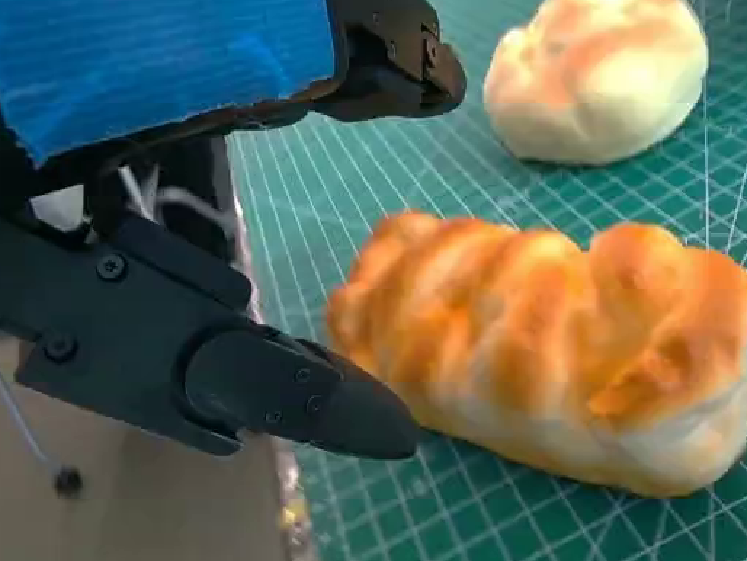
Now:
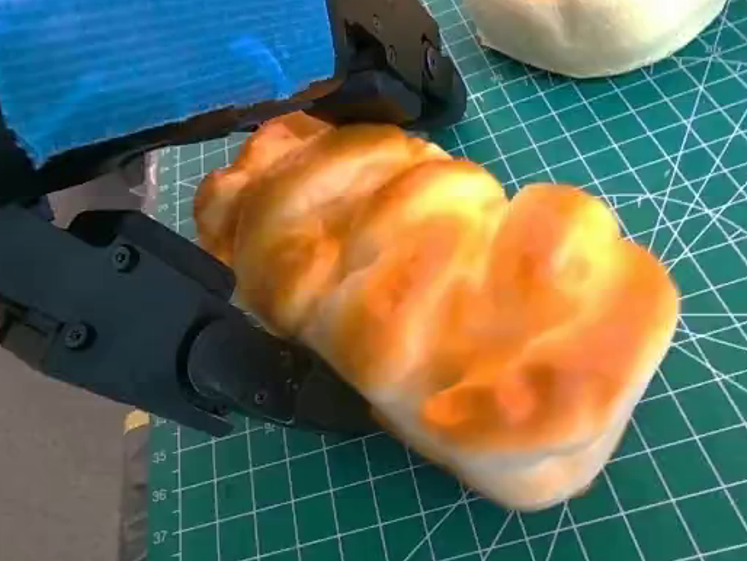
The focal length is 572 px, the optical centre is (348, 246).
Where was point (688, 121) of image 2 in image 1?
[704, 175]
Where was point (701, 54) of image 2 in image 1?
[696, 128]
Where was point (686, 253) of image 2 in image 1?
hidden
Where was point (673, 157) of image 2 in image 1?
[702, 203]
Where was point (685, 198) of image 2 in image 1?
[723, 230]
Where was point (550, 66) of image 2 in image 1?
[577, 158]
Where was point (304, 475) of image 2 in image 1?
[465, 525]
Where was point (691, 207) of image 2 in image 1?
[730, 236]
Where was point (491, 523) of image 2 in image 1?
[650, 523]
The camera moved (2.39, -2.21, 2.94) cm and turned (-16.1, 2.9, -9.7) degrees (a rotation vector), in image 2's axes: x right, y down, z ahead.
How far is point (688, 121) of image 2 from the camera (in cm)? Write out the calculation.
Match in image 1: (704, 175)
Lens distortion: small
Without the rotation = (704, 175) rotated by (16.1, -2.9, 9.7) degrees = (706, 70)
Disparity in y = 70 − 121 = -51 px
Pixels from centre = 70 − 246 = -176 px
Depth = (focal length × move down − pixels from centre × move ahead) / disparity = (572 × (-2.21) − (-176) × 2.94) / (-51) = (-1264.12 − (-517.44)) / (-51) = -746.68 / (-51) = 14.6 cm
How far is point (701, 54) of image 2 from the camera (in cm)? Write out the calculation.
Match in image 1: (696, 128)
Lens distortion: small
Without the rotation = (696, 128) rotated by (16.1, -2.9, 9.7) degrees = (715, 18)
Disparity in y = 18 − 54 = -36 px
Pixels from centre = 18 − 246 = -228 px
Depth = (focal length × move down − pixels from centre × move ahead) / disparity = (572 × (-2.21) − (-228) × 2.94) / (-36) = (-1264.12 − (-670.32)) / (-36) = -593.8 / (-36) = 16.5 cm
